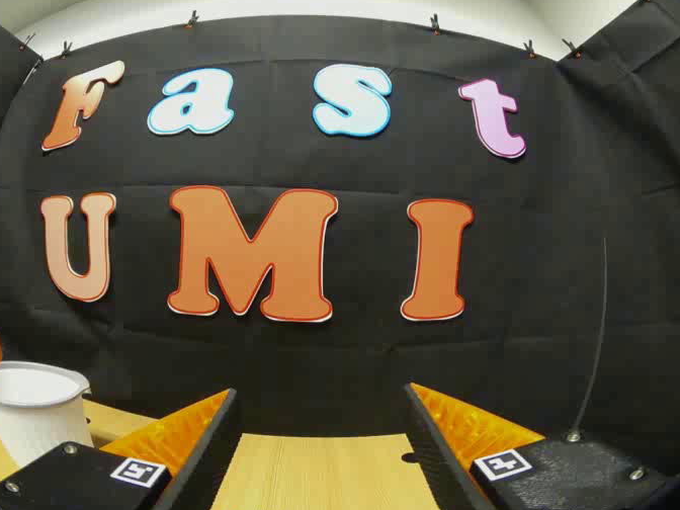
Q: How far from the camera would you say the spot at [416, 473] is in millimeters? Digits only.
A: 551
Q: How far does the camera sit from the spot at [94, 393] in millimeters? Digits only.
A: 743
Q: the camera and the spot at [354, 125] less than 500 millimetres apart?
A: No.
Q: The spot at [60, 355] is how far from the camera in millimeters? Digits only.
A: 728
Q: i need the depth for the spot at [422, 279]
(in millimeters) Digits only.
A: 821
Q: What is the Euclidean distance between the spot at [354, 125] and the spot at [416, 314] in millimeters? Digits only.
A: 597
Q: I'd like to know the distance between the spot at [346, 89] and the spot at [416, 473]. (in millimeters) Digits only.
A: 1141
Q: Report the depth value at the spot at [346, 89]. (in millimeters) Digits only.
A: 834
